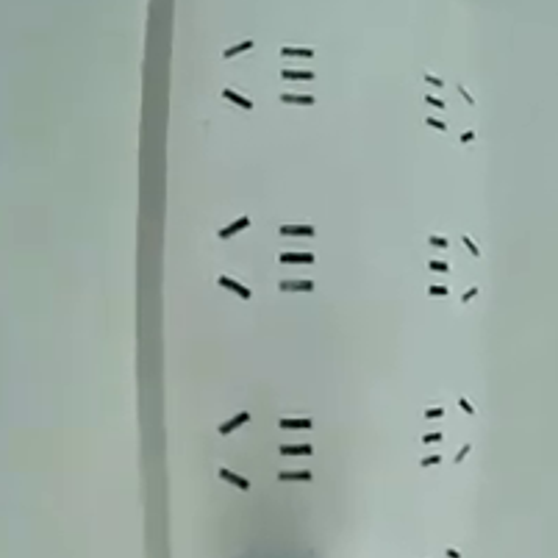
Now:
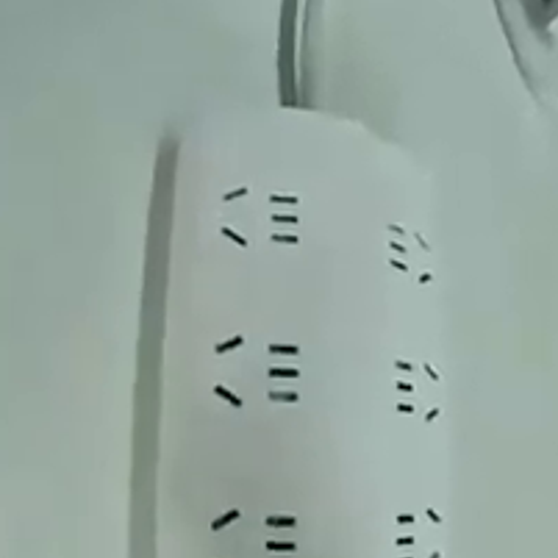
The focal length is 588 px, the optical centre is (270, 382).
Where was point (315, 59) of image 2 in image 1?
out of view
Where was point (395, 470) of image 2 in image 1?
[424, 360]
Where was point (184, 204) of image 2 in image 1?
[181, 62]
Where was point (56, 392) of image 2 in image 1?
[52, 286]
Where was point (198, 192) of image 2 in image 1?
[196, 48]
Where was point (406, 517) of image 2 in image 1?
[435, 411]
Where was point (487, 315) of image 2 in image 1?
[538, 171]
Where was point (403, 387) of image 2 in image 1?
[437, 266]
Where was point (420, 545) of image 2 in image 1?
[449, 440]
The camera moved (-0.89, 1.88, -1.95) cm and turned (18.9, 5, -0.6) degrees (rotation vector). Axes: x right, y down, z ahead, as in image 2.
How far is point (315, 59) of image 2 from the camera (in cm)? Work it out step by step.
Match in image 1: out of view, so can't triangulate
Depth ≈ 22.1 cm
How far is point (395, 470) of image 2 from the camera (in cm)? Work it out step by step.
Match in image 1: (424, 360)
Lens distortion: small
Without the rotation = (424, 360) rotated by (-18.9, -5, 0.6) degrees = (374, 559)
Parallax in y = 559 - 470 = 89 px
Pixels from centre = 559 - 382 = 177 px
Depth = (focal length × move down - pixels from centre × move ahead) / parallax = (588 × 1.88 - 177 × (-1.95)) / 89 = (1105.44 - (-345.15)) / 89 = 1450.59 / 89 = 16.3 cm
